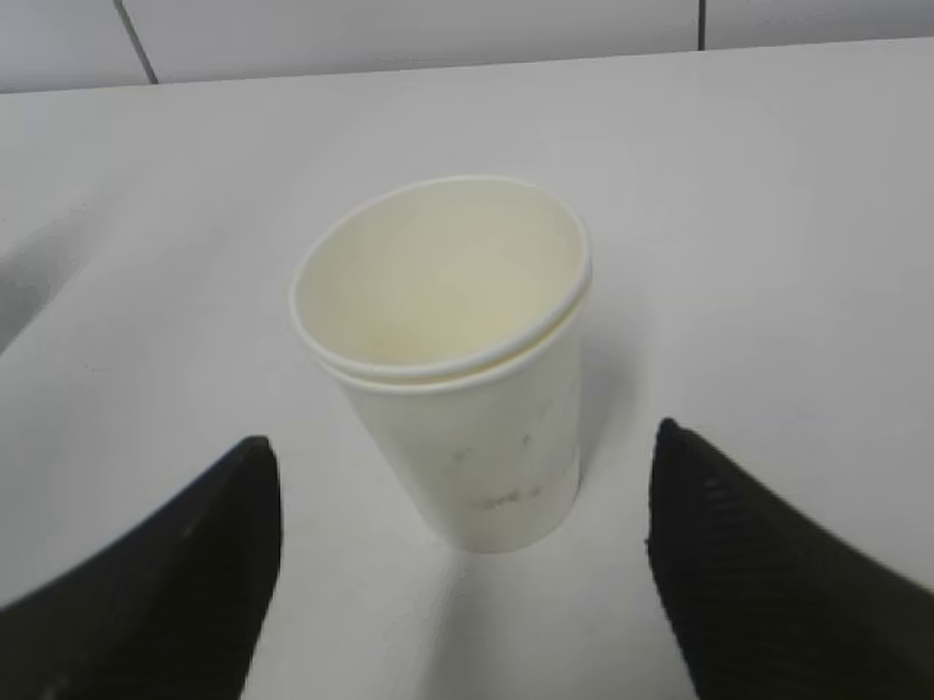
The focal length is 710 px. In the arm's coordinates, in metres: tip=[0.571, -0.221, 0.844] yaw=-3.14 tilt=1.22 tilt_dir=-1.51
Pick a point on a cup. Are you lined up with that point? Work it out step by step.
Cup: at (440, 299)
Spot straight below the gripper: (513, 657)
Offset right in the picture ≈ -0.011 m
Offset up in the picture ≈ 0.077 m
Picture right, in the arm's axes = (cos(yaw), sin(yaw)) = (cos(-3.14), sin(-3.14)) = (-1.000, -0.002)
Picture up, in the arm's axes = (-sin(yaw), cos(yaw)) = (0.002, -1.000)
Move = offset right × picture right + offset up × picture up = -0.011 × (-1.000, -0.002) + 0.077 × (0.002, -1.000) = (0.011, -0.077) m
Goal = tip + move = (0.571, -0.221) + (0.011, -0.077) = (0.582, -0.298) m
Length of the move = √(0.011² + (-0.077)²) = 0.078 m
Lined up (within 0.02 m)? 0.078 ≥ 0.02, so no
